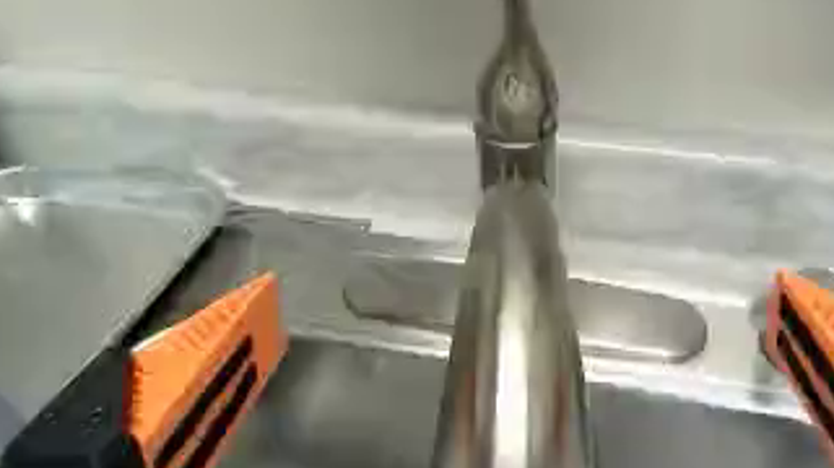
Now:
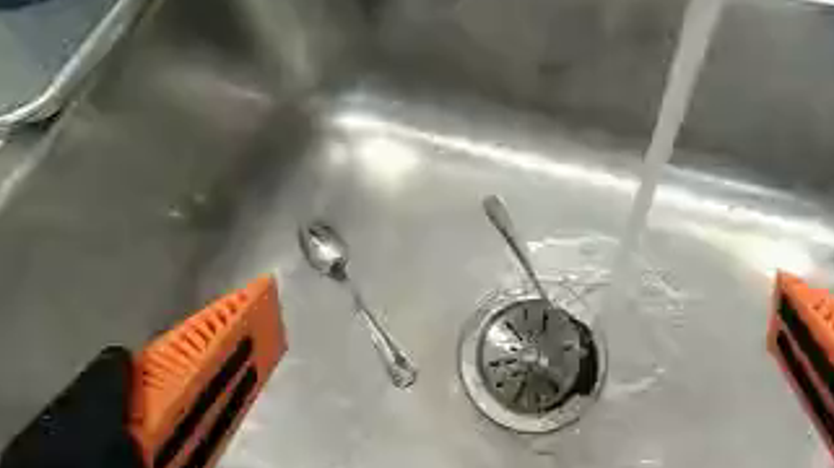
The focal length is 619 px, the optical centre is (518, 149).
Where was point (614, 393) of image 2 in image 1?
out of view
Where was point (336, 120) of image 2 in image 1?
out of view
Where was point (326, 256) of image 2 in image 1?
out of view
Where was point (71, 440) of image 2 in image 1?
on the gripper
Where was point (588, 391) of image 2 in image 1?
out of view
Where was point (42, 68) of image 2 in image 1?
out of view
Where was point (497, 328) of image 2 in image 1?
out of view
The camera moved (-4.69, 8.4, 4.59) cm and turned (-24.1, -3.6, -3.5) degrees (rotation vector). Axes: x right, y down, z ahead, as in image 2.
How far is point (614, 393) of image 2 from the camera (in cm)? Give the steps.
In image 1: out of view, so can't triangulate
Estimated depth ≈ 45.8 cm
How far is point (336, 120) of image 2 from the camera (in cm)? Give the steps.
In image 1: out of view, so can't triangulate
Estimated depth ≈ 53.5 cm
